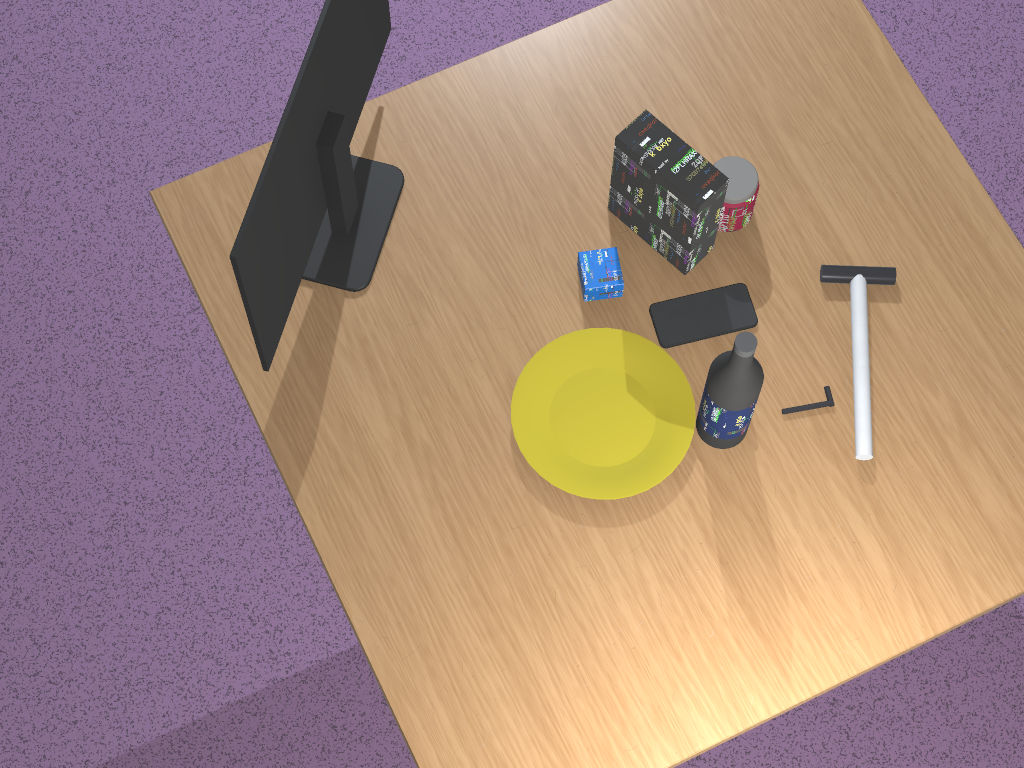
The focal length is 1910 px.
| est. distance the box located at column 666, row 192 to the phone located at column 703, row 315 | 0.2 meters. |
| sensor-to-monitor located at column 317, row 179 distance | 2.7 meters. |
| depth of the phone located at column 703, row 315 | 2.9 meters. |
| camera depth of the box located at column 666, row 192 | 2.7 meters. |
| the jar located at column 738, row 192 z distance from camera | 2.8 meters. |
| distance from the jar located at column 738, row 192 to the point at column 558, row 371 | 0.4 meters. |
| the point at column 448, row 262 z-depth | 2.9 meters. |
